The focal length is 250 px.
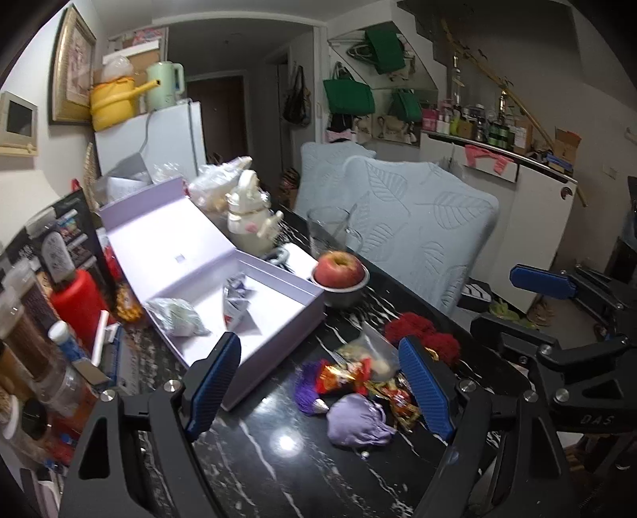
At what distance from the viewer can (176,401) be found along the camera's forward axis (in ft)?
0.21

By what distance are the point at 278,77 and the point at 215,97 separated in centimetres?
116.1

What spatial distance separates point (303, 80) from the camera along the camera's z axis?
182.4 centimetres

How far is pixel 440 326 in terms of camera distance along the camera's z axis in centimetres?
37.3

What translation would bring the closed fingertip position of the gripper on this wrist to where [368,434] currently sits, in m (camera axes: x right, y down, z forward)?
(0.055, 0.140, 0.082)

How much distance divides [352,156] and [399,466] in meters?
0.70

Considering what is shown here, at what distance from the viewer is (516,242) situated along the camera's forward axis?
1.15m

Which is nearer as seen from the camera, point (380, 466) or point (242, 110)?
point (380, 466)

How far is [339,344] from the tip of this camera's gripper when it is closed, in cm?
23.9

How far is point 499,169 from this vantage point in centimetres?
102.9

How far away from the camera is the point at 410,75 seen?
1.93 metres

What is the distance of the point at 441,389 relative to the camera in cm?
7.0

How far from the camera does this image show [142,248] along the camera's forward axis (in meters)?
0.40

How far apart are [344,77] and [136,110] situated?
5.503 feet

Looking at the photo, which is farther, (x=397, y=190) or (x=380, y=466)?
(x=397, y=190)

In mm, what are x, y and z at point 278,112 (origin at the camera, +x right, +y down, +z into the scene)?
(-500, -2051, 2696)

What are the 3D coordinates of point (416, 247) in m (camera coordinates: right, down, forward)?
(0.235, -0.053, 0.544)

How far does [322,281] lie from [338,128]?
1897 millimetres

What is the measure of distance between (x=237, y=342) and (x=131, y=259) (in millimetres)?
417

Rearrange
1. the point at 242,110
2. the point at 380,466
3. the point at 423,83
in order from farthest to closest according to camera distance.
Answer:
the point at 242,110 > the point at 423,83 > the point at 380,466

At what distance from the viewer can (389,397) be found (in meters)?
0.25

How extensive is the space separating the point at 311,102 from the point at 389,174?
1754mm

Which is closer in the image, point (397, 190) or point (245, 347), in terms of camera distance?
point (245, 347)

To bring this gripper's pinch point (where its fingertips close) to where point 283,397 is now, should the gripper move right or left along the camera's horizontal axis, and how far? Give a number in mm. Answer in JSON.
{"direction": "left", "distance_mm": 43}

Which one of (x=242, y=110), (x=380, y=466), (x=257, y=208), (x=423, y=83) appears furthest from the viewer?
(x=242, y=110)

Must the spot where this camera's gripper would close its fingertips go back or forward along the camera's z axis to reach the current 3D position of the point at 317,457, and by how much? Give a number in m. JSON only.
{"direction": "forward", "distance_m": 0.084}

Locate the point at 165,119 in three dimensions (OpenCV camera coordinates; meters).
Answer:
(-0.656, -0.649, 0.757)
